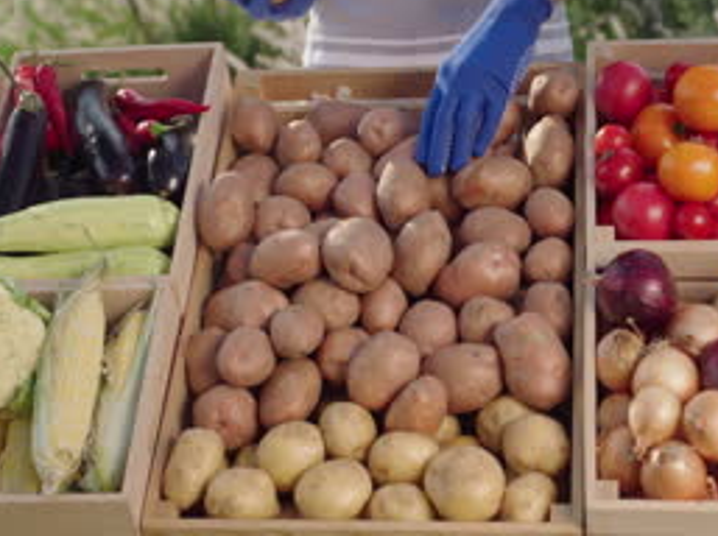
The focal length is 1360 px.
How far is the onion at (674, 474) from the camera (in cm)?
238.5
